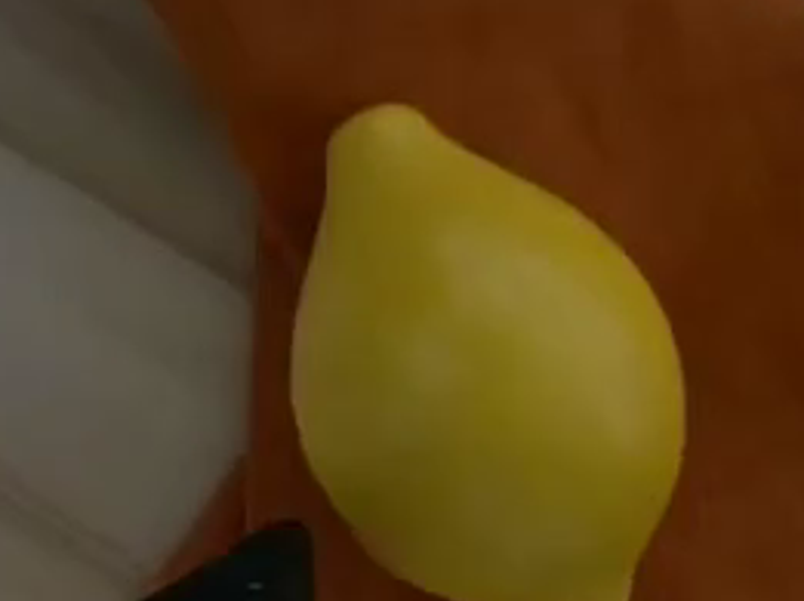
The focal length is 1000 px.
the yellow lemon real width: 44 mm
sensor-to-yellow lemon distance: 101 mm
